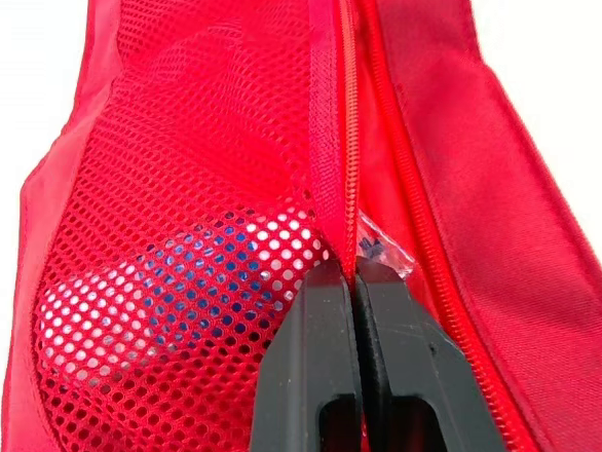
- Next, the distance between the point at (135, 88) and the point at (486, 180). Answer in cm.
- I get 12.6 cm.
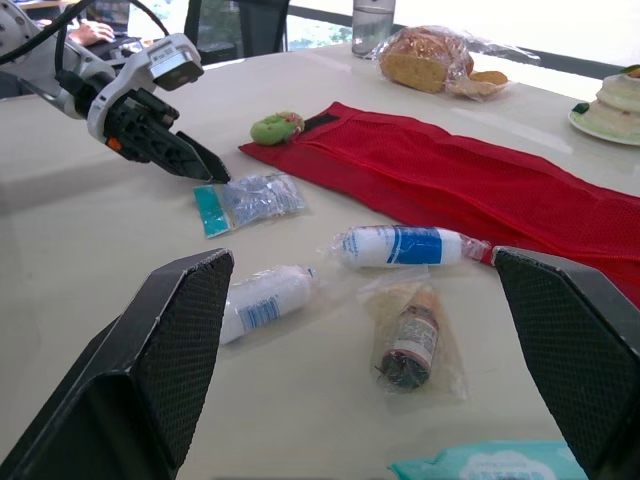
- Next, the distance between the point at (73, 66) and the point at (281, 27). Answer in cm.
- I get 76.8 cm.
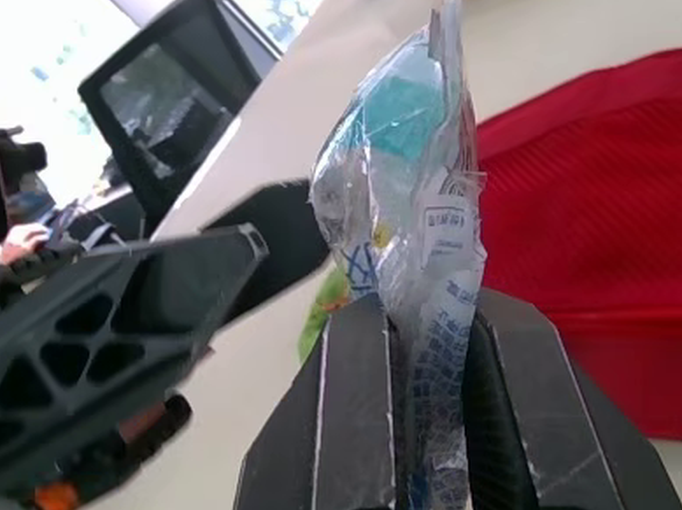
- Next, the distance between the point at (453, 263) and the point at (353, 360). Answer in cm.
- I get 1.6 cm.
